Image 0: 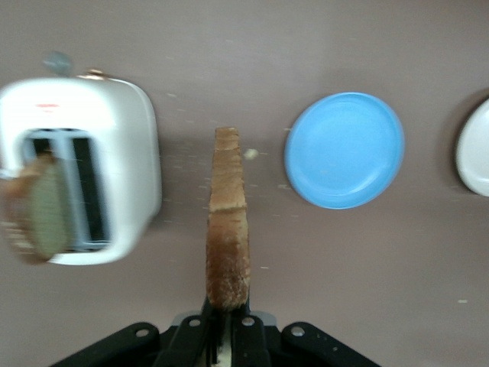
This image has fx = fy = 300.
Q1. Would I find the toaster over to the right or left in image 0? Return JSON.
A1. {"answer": "left"}

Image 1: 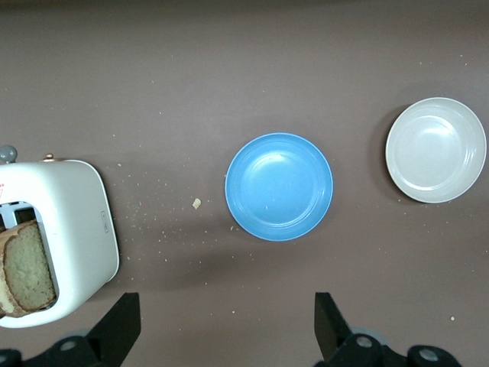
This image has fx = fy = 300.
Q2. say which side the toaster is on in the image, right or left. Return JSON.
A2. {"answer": "left"}

